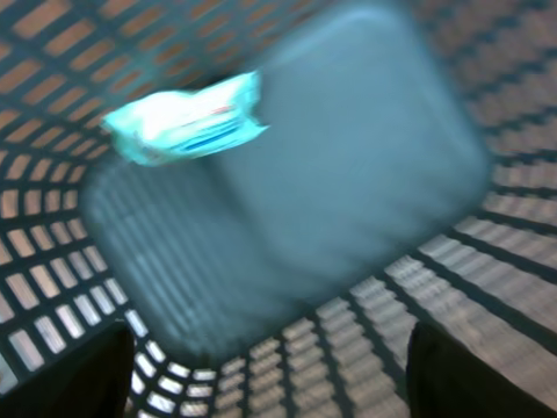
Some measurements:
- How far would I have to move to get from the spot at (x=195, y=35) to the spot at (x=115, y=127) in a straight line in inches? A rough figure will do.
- Roughly 4 inches
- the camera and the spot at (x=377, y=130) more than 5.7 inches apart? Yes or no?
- Yes
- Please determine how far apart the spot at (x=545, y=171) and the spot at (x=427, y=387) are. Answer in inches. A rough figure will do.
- Roughly 11 inches
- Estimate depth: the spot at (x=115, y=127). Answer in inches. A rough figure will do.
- Roughly 11 inches
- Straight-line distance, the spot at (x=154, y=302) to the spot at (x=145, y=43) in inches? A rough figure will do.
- Roughly 9 inches
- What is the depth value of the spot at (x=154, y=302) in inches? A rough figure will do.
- Roughly 14 inches
